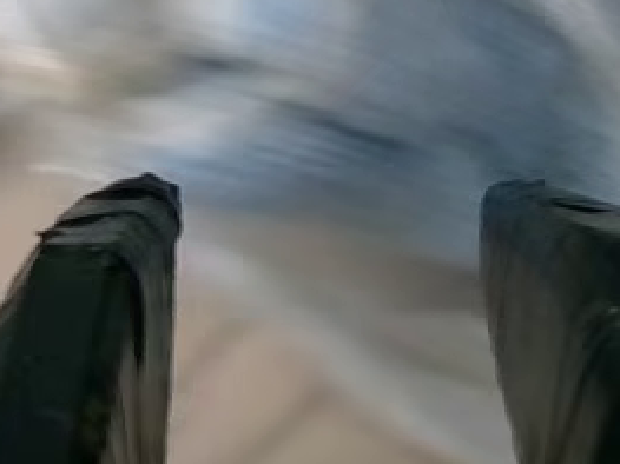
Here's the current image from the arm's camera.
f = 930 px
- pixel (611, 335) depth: 69 mm.
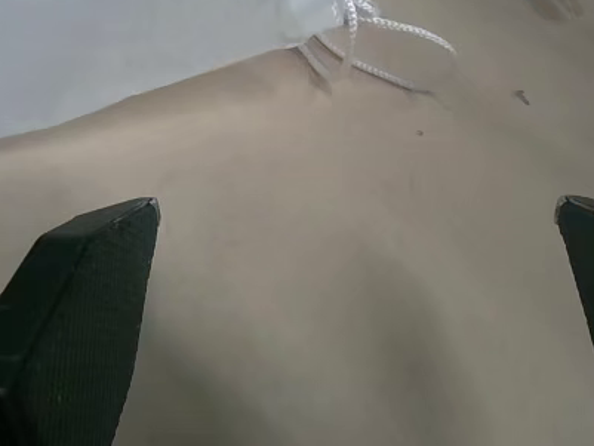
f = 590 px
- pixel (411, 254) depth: 156 mm.
